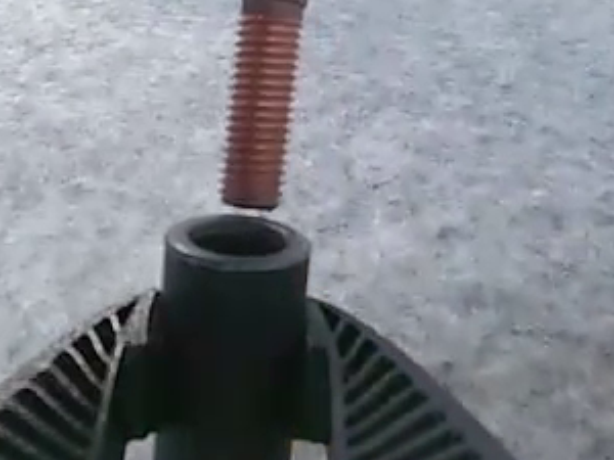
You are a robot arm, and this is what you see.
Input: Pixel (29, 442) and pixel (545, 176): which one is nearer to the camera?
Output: pixel (29, 442)
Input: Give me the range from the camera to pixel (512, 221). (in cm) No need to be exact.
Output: 25 centimeters
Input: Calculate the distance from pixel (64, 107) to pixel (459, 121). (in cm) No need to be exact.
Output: 13 centimeters
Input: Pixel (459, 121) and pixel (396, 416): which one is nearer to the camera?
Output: pixel (396, 416)
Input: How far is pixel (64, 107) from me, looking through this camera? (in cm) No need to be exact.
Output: 29 centimeters
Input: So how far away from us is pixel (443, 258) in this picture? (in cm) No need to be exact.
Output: 23 centimeters
